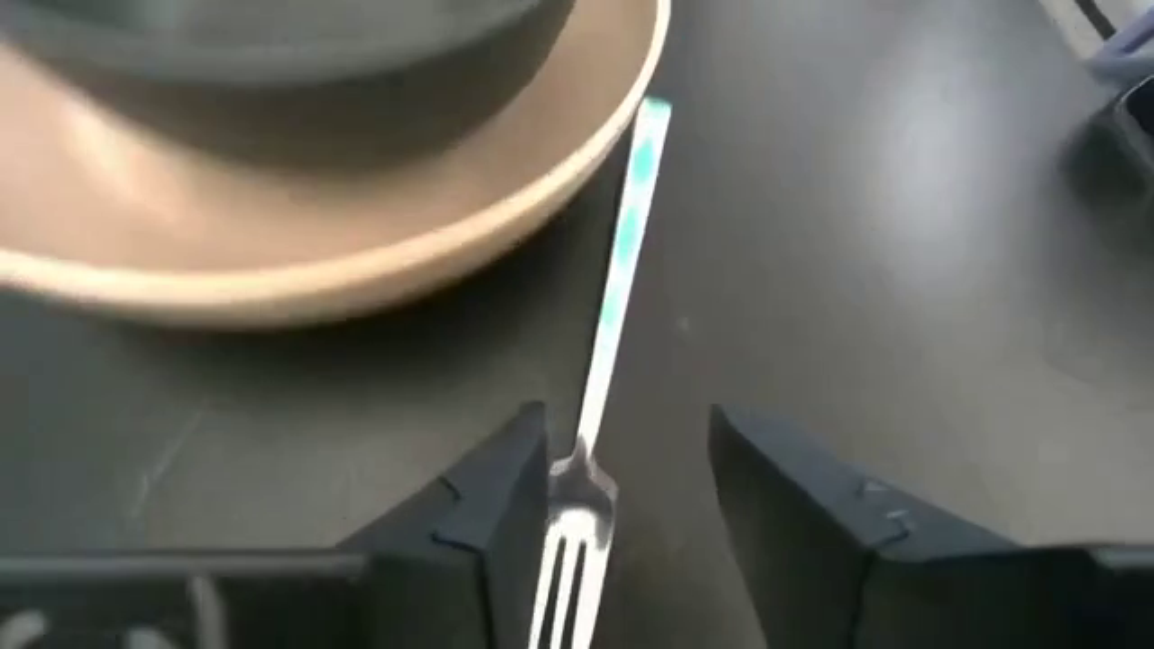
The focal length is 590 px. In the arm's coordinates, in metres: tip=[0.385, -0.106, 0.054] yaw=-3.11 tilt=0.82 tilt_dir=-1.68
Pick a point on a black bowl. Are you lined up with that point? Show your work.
Black bowl: at (285, 82)
Where the gripper would land if lowered straight down: (588, 491)
Offset right in the picture: about -0.068 m
Offset up in the picture: about 0.055 m
Picture right, in the arm's axes = (cos(yaw), sin(yaw)) = (cos(-3.11), sin(-3.11)) = (-1.000, -0.032)
Picture up, in the arm's axes = (-sin(yaw), cos(yaw)) = (0.032, -1.000)
Move = offset right * picture right + offset up * picture up = -0.068 * (-1.000, -0.032) + 0.055 * (0.032, -1.000) = (0.070, -0.053) m
New position = tip + move = (0.385, -0.106) + (0.070, -0.053) = (0.455, -0.159) m
Distance to move = sqrt(0.070^2 + (-0.053)^2) = 0.088 m
Lined up (within 0.02 m)? 0.088 >= 0.02, so no
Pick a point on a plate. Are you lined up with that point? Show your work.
Plate: at (163, 233)
Where the gripper would land if lowered straight down: (588, 491)
Offset right in the picture: about -0.127 m
Offset up in the picture: about 0.069 m
Picture right, in the arm's axes = (cos(yaw), sin(yaw)) = (cos(-3.11), sin(-3.11)) = (-1.000, -0.032)
Picture up, in the arm's axes = (-sin(yaw), cos(yaw)) = (0.032, -1.000)
Move = offset right * picture right + offset up * picture up = -0.127 * (-1.000, -0.032) + 0.069 * (0.032, -1.000) = (0.129, -0.065) m
New position = tip + move = (0.385, -0.106) + (0.129, -0.065) = (0.514, -0.171) m
Distance to move = sqrt(0.129^2 + (-0.065)^2) = 0.144 m
Lined up (within 0.02 m)? 0.144 >= 0.02, so no
